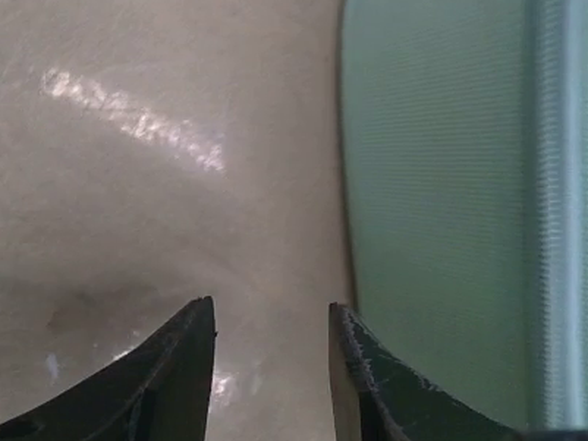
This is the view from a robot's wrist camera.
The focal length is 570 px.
<question>What's the z-distance of point x=176, y=430 from the camera in centimetres? Reply in plain English.</question>
<answer>By my estimate, point x=176, y=430 is 9.8 centimetres from the camera.</answer>
<question>Tell me the distance from the viewpoint to point x=194, y=416. Answer in centimetres. Reply in plain English.</question>
<answer>The depth at point x=194, y=416 is 11.4 centimetres.</answer>
<question>Is it point x=420, y=396 or point x=478, y=210 that's farther from the camera? Reply in plain English.</question>
<answer>Looking at point x=420, y=396 and point x=478, y=210, the one further back is point x=478, y=210.</answer>
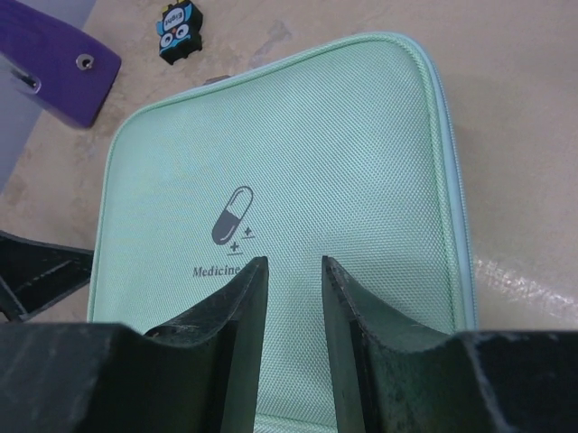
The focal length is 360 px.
<question>What's the z-distance of point x=379, y=27 from the camera in centimetres? Reply in plain English.</question>
<answer>By my estimate, point x=379, y=27 is 30.9 centimetres from the camera.</answer>
<question>Tell me the distance from the viewpoint to point x=396, y=110. Answer in centimetres. Reply in plain English.</question>
<answer>The depth at point x=396, y=110 is 18.1 centimetres.</answer>
<question>Is it point x=157, y=170 or point x=219, y=263 that's farther from the camera? Reply in plain English.</question>
<answer>Looking at point x=157, y=170 and point x=219, y=263, the one further back is point x=157, y=170.</answer>
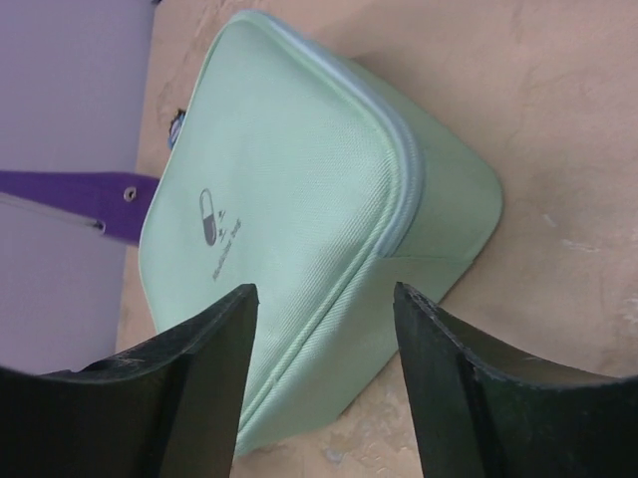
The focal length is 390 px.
<question>What's the z-distance of point x=387, y=202 from the camera in centimetres? Reply in plain English.</question>
<answer>By my estimate, point x=387, y=202 is 16.3 centimetres from the camera.</answer>
<question>Tell me the distance from the viewpoint to point x=113, y=330. Answer in centimetres. Reply in plain English.</question>
<answer>The depth at point x=113, y=330 is 72.8 centimetres.</answer>
<question>Is it point x=148, y=161 or point x=359, y=218 that's farther from the camera? Reply in plain English.</question>
<answer>Looking at point x=148, y=161 and point x=359, y=218, the one further back is point x=148, y=161.</answer>
